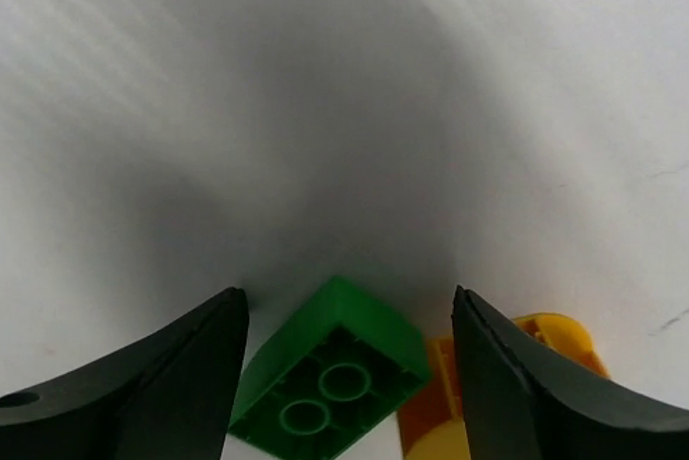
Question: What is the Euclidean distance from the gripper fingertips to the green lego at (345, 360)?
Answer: 0.021 meters.

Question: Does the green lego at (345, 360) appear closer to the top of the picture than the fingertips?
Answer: No.

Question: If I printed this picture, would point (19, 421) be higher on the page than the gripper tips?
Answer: No.

